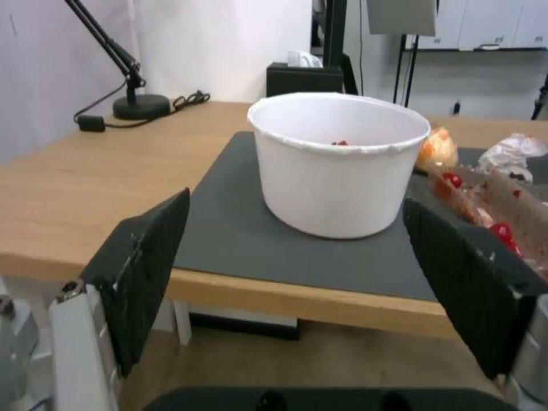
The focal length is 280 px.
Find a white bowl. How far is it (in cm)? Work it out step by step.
Location: (334, 192)
Edge pixels: (257, 155), (410, 175)
Size in the image = √((410 − 257)² + (175 − 155)²) = 154 px
Actual size ≈ 17.9 cm
Distance from the camera = focal length × actual size ÷ size in the image = 280 × 17.9 ÷ 154 = 32.5 cm
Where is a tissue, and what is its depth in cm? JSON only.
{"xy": [508, 154], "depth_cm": 46.6}
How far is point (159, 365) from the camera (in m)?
1.130
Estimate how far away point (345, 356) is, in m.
1.135
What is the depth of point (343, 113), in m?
0.458
